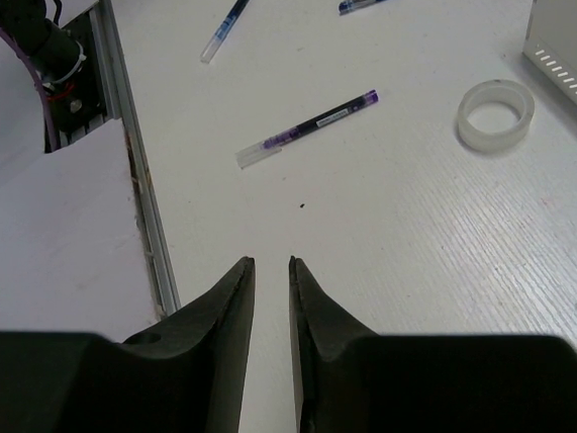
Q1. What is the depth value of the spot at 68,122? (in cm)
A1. 51.1 centimetres

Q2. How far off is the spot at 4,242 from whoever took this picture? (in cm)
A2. 48.9 centimetres

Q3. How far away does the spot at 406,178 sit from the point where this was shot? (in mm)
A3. 319 millimetres

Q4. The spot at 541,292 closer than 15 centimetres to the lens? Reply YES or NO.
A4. NO

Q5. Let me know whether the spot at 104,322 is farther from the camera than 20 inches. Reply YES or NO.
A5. NO

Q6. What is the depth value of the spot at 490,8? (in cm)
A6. 34.1 centimetres

